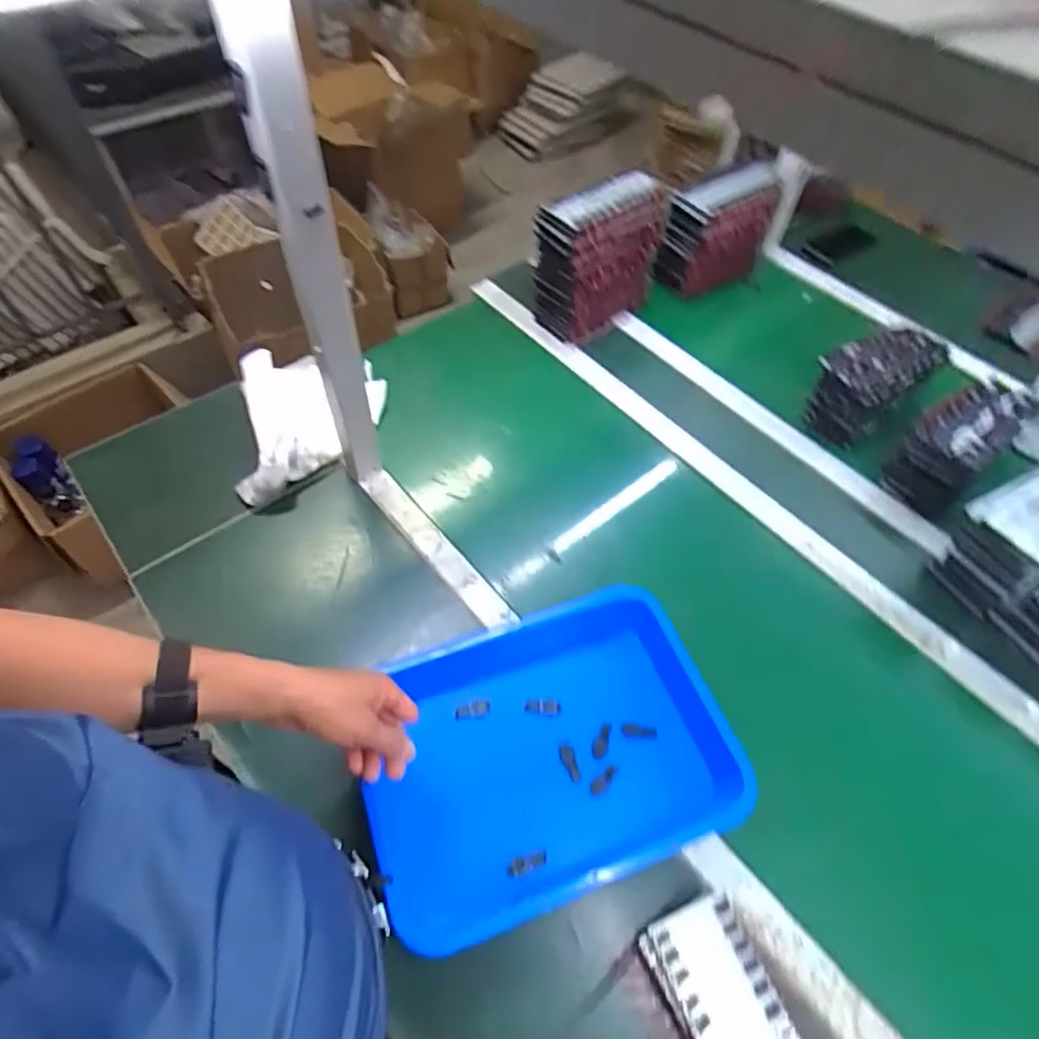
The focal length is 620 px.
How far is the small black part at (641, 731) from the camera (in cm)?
66.8
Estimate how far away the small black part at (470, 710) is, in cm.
67.9
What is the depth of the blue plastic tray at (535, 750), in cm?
64.4
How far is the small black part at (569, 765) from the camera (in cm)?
64.6
